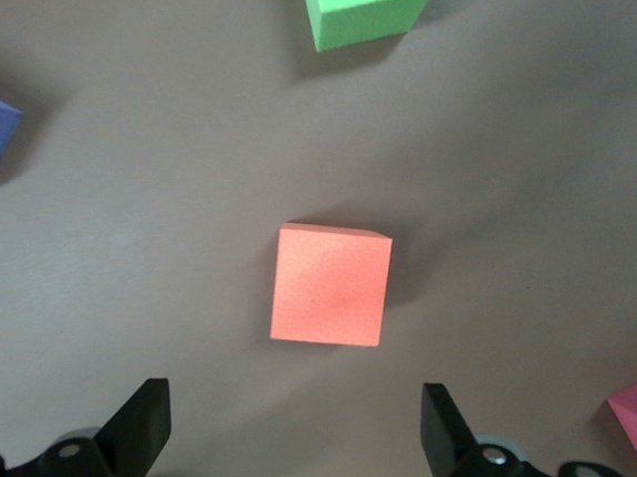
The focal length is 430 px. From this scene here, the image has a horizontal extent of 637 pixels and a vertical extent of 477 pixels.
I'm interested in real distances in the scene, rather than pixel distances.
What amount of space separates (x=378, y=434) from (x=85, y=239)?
240 millimetres

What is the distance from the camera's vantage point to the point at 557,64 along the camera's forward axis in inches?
10.91

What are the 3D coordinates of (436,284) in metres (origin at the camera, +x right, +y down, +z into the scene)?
(0.080, 0.031, 0.291)

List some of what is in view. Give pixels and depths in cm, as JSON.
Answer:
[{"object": "orange block", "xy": [331, 285], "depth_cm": 22.6}]

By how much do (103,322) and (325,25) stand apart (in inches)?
9.14

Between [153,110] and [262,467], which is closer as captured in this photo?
[153,110]

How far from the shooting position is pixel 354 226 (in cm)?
28.4

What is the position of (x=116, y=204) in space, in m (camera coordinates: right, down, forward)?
(-0.130, -0.022, 0.277)

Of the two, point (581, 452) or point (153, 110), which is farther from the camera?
point (581, 452)

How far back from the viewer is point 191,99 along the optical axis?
271mm

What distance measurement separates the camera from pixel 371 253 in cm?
22.5

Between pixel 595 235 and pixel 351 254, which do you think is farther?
pixel 595 235

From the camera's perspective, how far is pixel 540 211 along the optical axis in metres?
0.287

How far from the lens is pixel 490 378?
0.984 feet

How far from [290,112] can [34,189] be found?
171mm

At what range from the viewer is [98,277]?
0.924 feet

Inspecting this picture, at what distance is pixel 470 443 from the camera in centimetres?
11.4

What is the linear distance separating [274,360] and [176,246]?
0.101 meters
